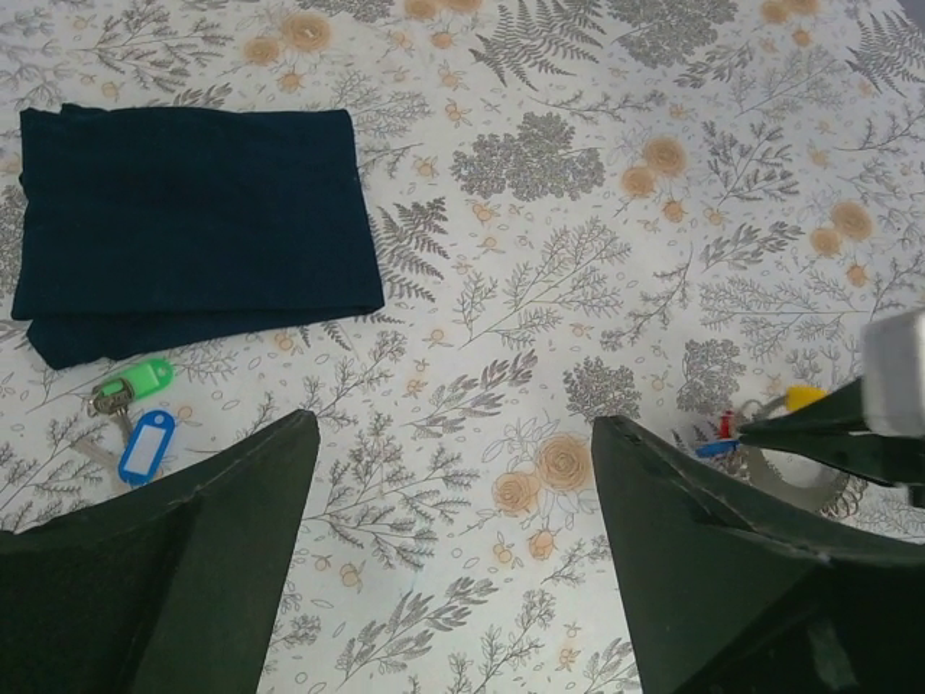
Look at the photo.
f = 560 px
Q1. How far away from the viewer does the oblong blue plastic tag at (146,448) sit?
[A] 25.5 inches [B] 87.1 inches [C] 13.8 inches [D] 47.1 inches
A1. C

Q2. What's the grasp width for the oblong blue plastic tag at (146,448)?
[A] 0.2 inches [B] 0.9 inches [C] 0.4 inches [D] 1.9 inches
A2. B

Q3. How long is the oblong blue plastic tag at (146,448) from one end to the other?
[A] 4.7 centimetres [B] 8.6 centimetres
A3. A

